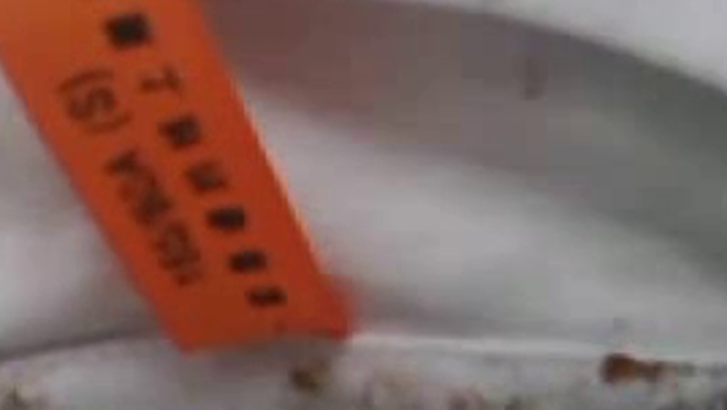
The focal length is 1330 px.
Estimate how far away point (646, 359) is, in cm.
11.0
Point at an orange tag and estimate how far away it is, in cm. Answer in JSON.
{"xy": [88, 12], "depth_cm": 8.7}
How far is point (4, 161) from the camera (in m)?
0.104
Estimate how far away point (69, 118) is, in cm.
9.2
